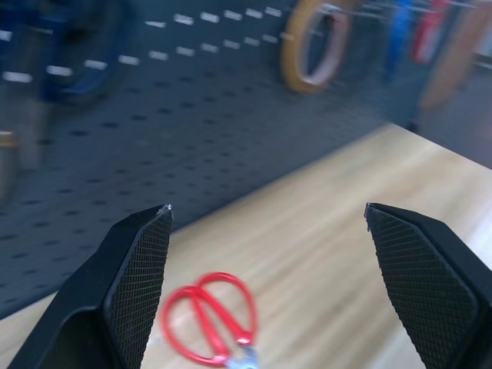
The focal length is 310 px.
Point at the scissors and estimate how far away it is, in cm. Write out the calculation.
Position in the image: (197, 294)
Edges: (160, 321), (257, 320)
Size in the image = √((257 − 160)² + (321 − 320)²) = 97 px
True size ≈ 9.2 cm
Depth = focal length × true size ÷ size in the image = 310 × 9.2 ÷ 97 = 29.4 cm
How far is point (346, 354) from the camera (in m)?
0.275
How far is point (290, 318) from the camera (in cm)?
29.7
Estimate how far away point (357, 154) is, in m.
0.531
